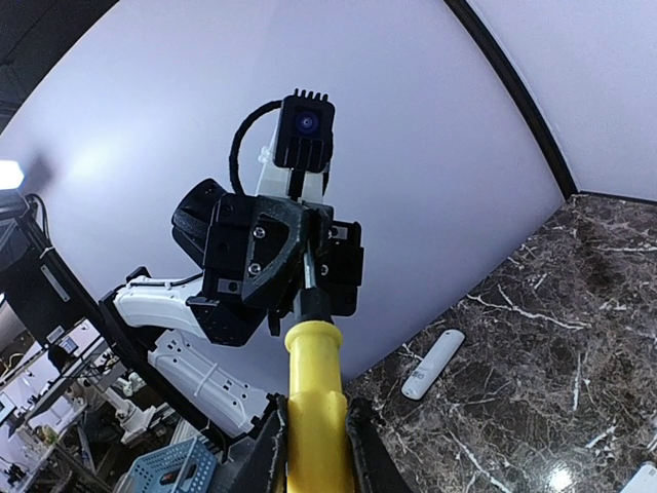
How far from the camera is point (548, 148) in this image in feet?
2.131

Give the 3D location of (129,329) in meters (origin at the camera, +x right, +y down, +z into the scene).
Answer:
(-0.274, 0.119, 0.451)

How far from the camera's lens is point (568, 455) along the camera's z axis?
26.6 cm

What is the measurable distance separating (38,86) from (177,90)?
0.348 m

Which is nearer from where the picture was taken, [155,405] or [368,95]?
[368,95]

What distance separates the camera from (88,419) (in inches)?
98.49

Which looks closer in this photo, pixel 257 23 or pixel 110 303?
pixel 110 303

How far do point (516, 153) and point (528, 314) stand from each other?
372 millimetres

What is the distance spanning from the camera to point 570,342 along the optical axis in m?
0.385

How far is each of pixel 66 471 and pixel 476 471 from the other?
3390 millimetres

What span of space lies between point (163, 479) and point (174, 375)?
0.521m

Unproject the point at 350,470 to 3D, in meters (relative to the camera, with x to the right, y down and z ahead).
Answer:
(0.007, 0.047, 0.063)

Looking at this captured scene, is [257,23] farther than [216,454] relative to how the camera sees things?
No

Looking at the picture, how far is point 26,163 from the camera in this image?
1.871 ft

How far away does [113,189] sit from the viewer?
23.91 inches

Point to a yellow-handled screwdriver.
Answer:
[316, 380]

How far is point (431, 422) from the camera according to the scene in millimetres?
453

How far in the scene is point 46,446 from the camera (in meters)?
1.976
